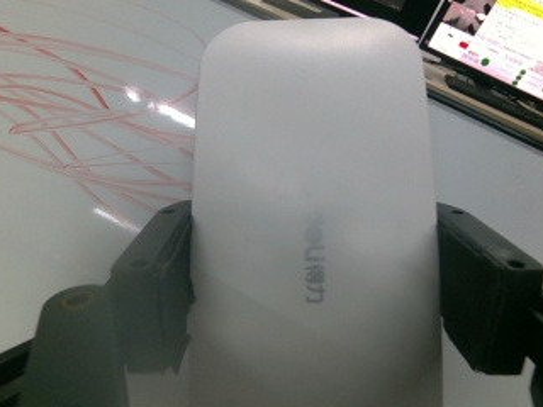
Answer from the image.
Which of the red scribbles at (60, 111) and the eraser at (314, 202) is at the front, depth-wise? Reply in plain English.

The nearer to the camera, of the red scribbles at (60, 111) and the eraser at (314, 202), is the eraser.

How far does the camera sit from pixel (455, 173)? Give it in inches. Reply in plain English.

From the viewpoint of this photo, pixel (455, 173) is 5 in away.

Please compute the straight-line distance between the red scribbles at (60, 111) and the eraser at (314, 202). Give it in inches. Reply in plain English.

The eraser at (314, 202) lies at a distance from the red scribbles at (60, 111) of about 4 in.

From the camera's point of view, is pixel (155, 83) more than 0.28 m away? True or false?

False

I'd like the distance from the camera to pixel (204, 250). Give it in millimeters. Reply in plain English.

Measured from the camera, pixel (204, 250) is 88 mm away.

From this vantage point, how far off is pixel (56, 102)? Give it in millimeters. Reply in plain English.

Pixel (56, 102) sits 130 mm from the camera.

